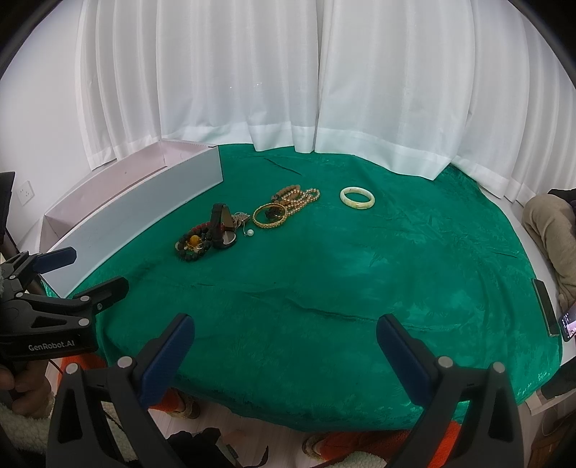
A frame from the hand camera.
- Along the viewing direction, how far away is point (203, 174) (inches)? Digits only.
= 18.0
- Quick one: depth of point (323, 261) (inches)? Digits only.
= 12.9
- Can you tell how far point (271, 239) is from the camera (inches)? Digits only.
= 14.4
